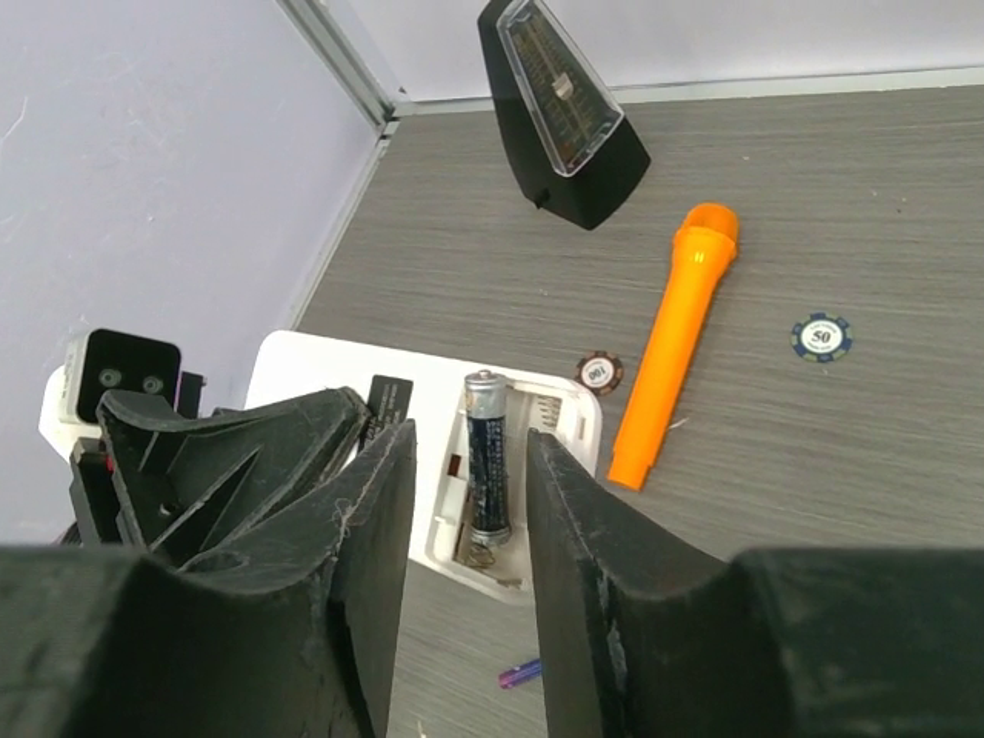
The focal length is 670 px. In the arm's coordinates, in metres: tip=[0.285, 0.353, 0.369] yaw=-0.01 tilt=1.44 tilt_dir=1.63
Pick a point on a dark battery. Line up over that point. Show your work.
Dark battery: at (485, 385)
Where the gripper would land: (484, 459)
Offset right in the image ~ 0.004 m
Offset up in the image ~ 0.015 m
Image right, in the arm's axes = (cos(yaw), sin(yaw)) = (cos(-0.01), sin(-0.01)) = (1.000, -0.010)
Image up, in the arm's axes = (-sin(yaw), cos(yaw)) = (0.010, 1.000)
Move = offset right * image right + offset up * image up = 0.004 * (1.000, -0.010) + 0.015 * (0.010, 1.000) = (0.004, 0.015) m
Goal = tip + move = (0.285, 0.353) + (0.004, 0.015) = (0.289, 0.368) m
Distance to move = sqrt(0.004**2 + 0.015**2) = 0.016 m
Lined up before moving (within 0.02 m)? 0.016 < 0.02, so yes
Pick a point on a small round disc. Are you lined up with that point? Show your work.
Small round disc: at (820, 334)
Where the gripper would land: (484, 459)
Offset right in the image ~ 0.107 m
Offset up in the image ~ 0.212 m
Image right, in the arm's axes = (cos(yaw), sin(yaw)) = (cos(-0.01), sin(-0.01)) = (1.000, -0.010)
Image up, in the arm's axes = (-sin(yaw), cos(yaw)) = (0.010, 1.000)
Move = offset right * image right + offset up * image up = 0.107 * (1.000, -0.010) + 0.212 * (0.010, 1.000) = (0.109, 0.211) m
Goal = tip + move = (0.285, 0.353) + (0.109, 0.211) = (0.394, 0.564) m
Distance to move = sqrt(0.109**2 + 0.211**2) = 0.237 m
Lined up (within 0.02 m)? 0.237 >= 0.02, so no
